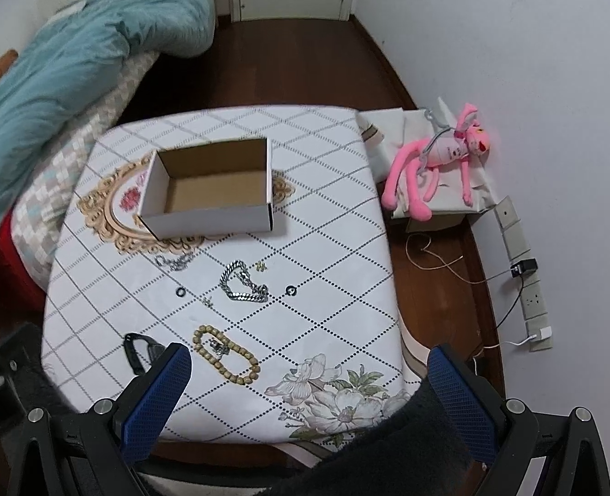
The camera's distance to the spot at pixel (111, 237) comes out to fifteen inches.
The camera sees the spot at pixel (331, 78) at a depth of fifty-two inches.
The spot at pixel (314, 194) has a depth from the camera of seventeen inches.
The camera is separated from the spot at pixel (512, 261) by twenty-six inches.
